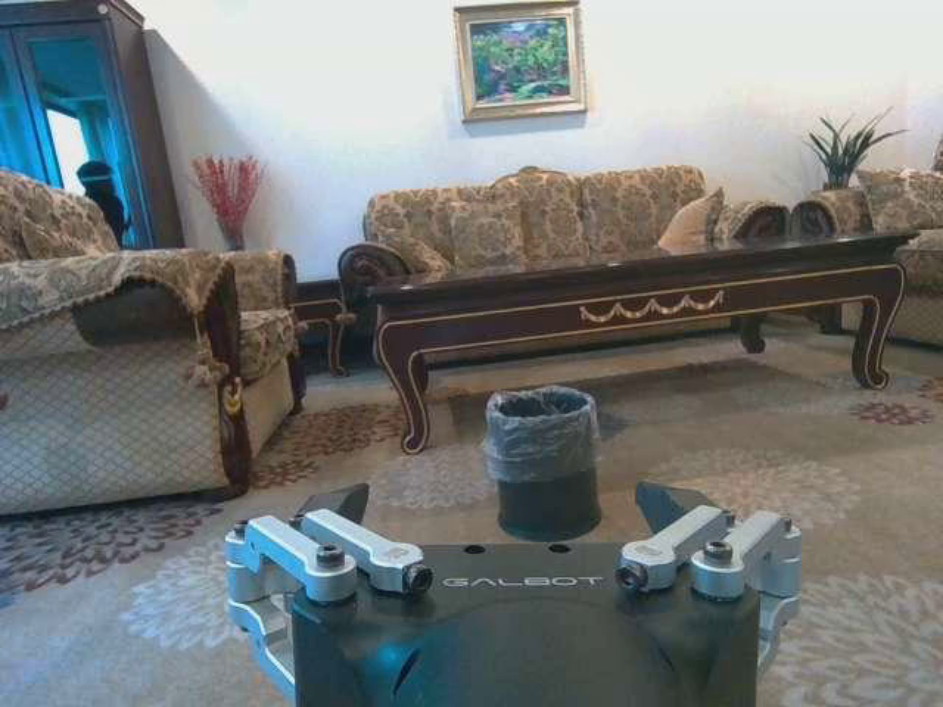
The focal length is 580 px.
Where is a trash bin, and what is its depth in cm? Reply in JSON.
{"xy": [541, 433], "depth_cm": 114.6}
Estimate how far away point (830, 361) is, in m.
2.325
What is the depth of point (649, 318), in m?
1.731
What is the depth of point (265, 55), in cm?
342.0
